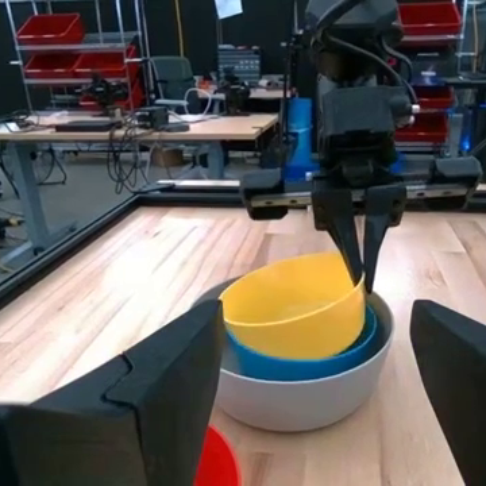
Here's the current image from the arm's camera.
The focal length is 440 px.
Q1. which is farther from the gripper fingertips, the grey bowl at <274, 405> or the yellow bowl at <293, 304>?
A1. the yellow bowl

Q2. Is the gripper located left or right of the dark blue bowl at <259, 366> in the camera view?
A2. right

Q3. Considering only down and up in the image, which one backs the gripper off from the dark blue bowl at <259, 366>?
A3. up

